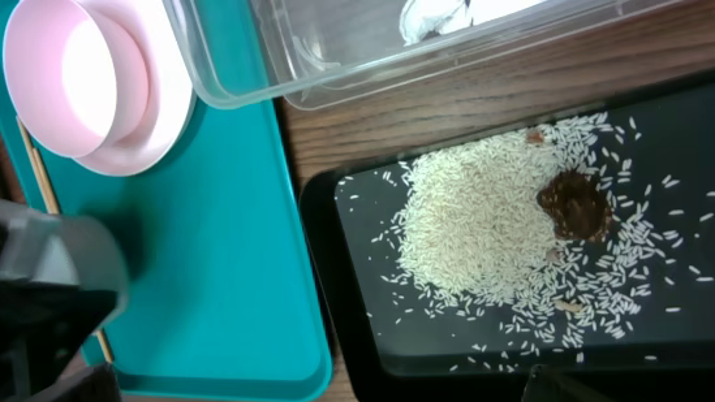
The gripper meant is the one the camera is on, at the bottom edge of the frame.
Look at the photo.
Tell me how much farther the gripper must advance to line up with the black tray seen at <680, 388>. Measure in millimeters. 123 millimeters more.
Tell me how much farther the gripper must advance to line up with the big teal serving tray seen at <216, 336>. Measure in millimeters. 251 millimeters more.
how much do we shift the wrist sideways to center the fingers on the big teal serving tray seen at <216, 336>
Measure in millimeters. Probably 99 millimeters to the left.
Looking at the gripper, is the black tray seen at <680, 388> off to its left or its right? Going by the photo, right.
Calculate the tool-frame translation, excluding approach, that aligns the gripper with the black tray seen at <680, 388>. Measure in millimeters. Move the gripper 220 millimeters to the right and 122 millimeters down.
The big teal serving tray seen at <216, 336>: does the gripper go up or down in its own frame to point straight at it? The gripper should go down.
